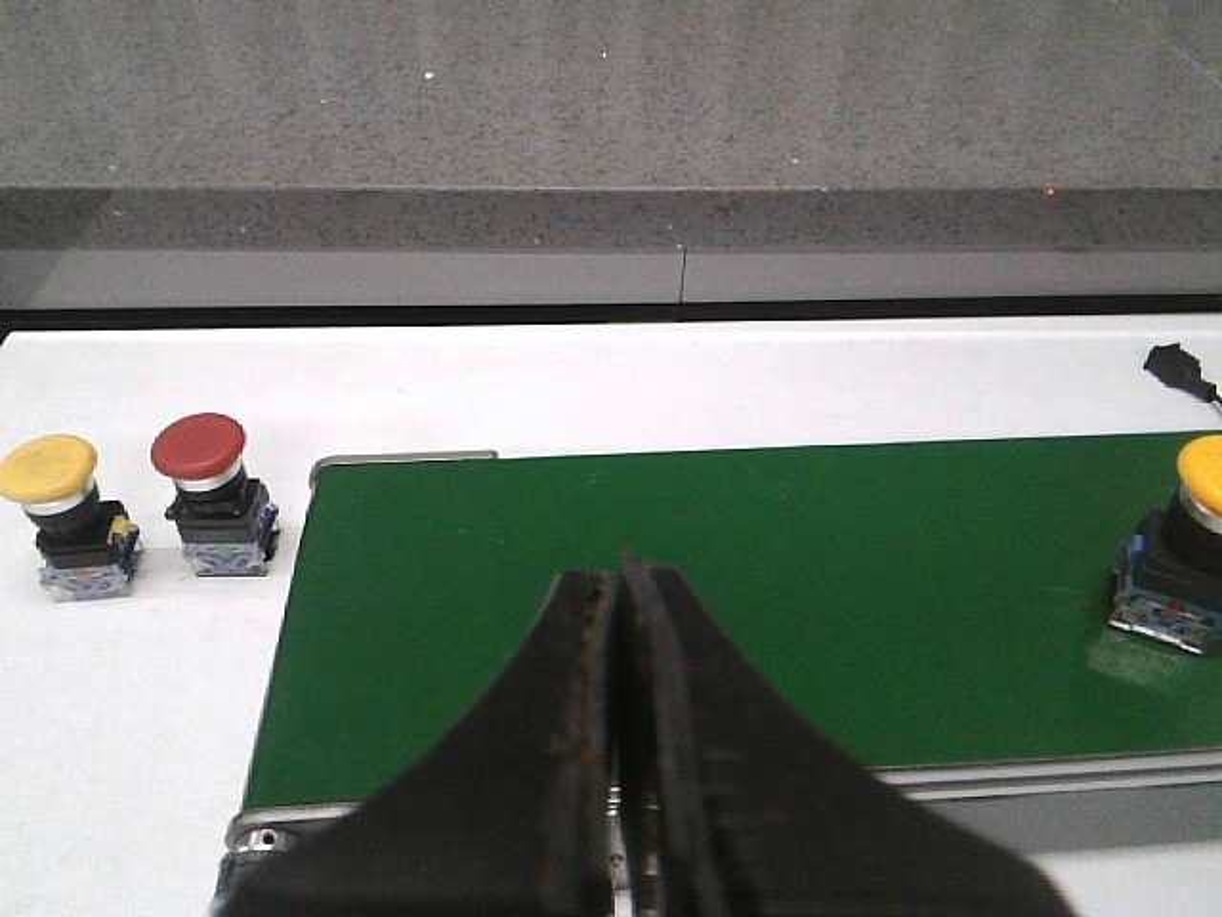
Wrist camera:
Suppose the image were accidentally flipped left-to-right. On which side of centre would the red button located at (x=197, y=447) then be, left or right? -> Right.
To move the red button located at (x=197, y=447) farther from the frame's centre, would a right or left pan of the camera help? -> Right.
